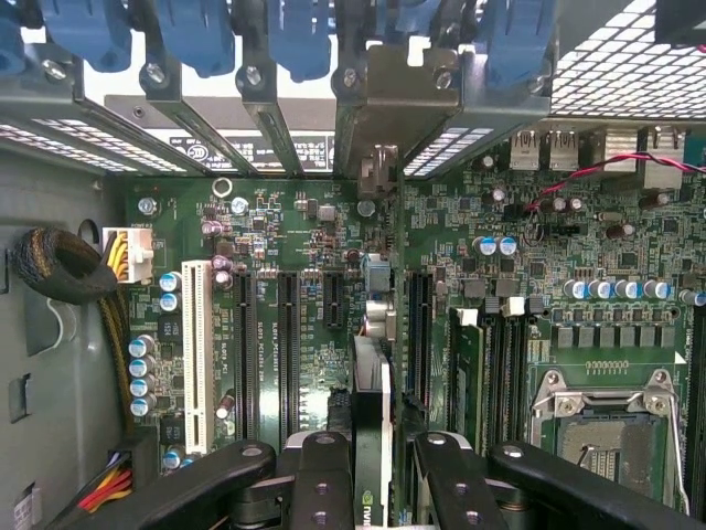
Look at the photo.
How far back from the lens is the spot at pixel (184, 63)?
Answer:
8.3 centimetres
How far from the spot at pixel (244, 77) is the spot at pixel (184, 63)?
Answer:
1.2 centimetres
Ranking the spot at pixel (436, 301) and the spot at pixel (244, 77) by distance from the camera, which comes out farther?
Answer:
The spot at pixel (436, 301)
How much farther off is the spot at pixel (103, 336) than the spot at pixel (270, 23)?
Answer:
11.4 centimetres
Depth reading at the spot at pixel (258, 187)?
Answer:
20.0 centimetres
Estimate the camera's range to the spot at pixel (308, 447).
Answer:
10.2 centimetres
